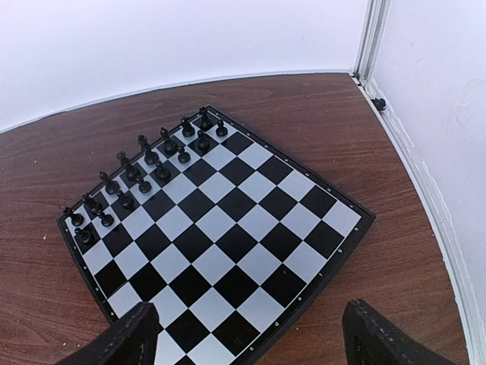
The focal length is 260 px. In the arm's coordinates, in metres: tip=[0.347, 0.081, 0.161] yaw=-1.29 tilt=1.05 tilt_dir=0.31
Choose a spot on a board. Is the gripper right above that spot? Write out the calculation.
Board: pixel (231, 245)
Where the gripper would land: (261, 333)
Offset right in the picture ≈ -0.027 m
Offset up in the picture ≈ 0.088 m
Picture right, in the arm's axes = (cos(yaw), sin(yaw)) = (cos(-1.29), sin(-1.29)) = (0.277, -0.961)
Picture up, in the arm's axes = (-sin(yaw), cos(yaw)) = (0.961, 0.277)
Move = offset right × picture right + offset up × picture up = -0.027 × (0.277, -0.961) + 0.088 × (0.961, 0.277) = (0.077, 0.050) m
Target = tip + move = (0.347, 0.081) + (0.077, 0.050) = (0.424, 0.131) m
Distance to move = √(0.077² + 0.050²) = 0.092 m
Lined up (within 0.02 m)? 0.092 ≥ 0.02, so no
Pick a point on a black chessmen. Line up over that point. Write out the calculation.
Black chessmen: pixel (77, 218)
Where the gripper would land: (261, 333)
Offset right in the picture ≈ -0.220 m
Offset up in the picture ≈ 0.113 m
Picture right, in the arm's axes = (cos(yaw), sin(yaw)) = (cos(-1.29), sin(-1.29)) = (0.277, -0.961)
Picture up, in the arm's axes = (-sin(yaw), cos(yaw)) = (0.961, 0.277)
Move = offset right × picture right + offset up × picture up = -0.220 × (0.277, -0.961) + 0.113 × (0.961, 0.277) = (0.048, 0.243) m
Target = tip + move = (0.347, 0.081) + (0.048, 0.243) = (0.395, 0.324) m
Distance to move = √(0.048² + 0.243²) = 0.248 m
Lined up to begin with (within 0.02 m)? 0.248 ≥ 0.02, so no
